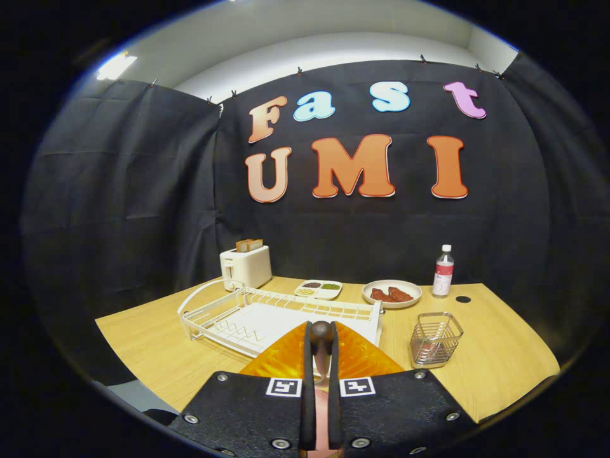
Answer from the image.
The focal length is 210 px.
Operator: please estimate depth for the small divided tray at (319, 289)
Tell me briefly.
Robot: Roughly 68 centimeters.
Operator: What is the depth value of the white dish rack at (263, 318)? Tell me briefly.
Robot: Roughly 48 centimeters.
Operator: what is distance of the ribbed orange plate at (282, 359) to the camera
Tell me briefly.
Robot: Maybe 9 centimeters.
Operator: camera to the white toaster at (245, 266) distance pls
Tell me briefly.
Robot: 67 centimeters, roughly.
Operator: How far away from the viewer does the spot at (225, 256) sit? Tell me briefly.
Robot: About 66 centimeters.
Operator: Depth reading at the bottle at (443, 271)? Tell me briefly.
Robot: 51 centimeters, roughly.
